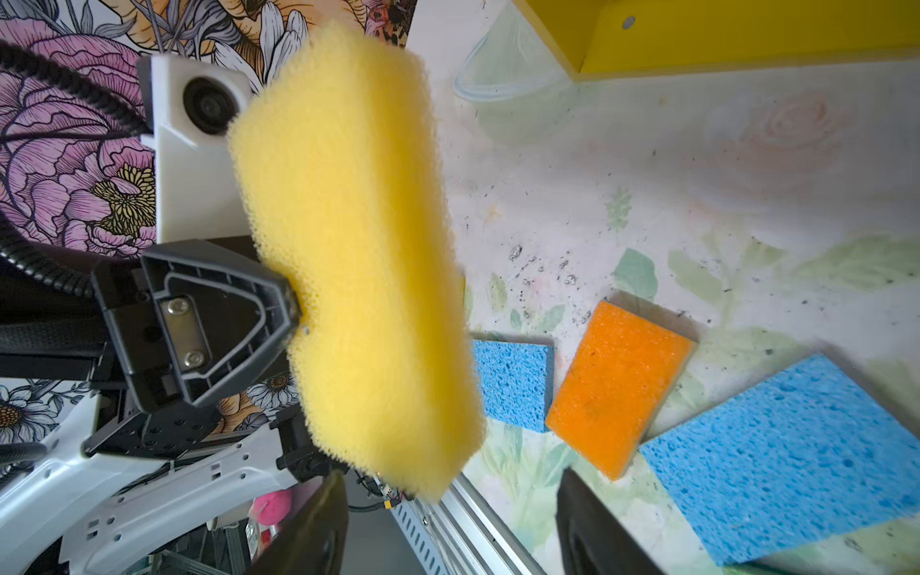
Sweeping the yellow sponge seen at (x=333, y=148) closer to the blue sponge seen at (x=793, y=465): fingers go on which side of the yellow sponge seen at (x=333, y=148), right or left, in the camera view? Left.
Looking from the camera, where would a wedge on the blue sponge seen at (x=793, y=465) stop it from drifting sideways into the yellow sponge seen at (x=333, y=148), right or left? Left.
If a depth image from this camera shows near things brighter, would the blue sponge seen at (x=793, y=465) appear darker than the yellow sponge seen at (x=333, y=148)? Yes.
If this photo were flipped upside down, would the blue sponge seen at (x=793, y=465) appear below the yellow sponge seen at (x=333, y=148)? No.
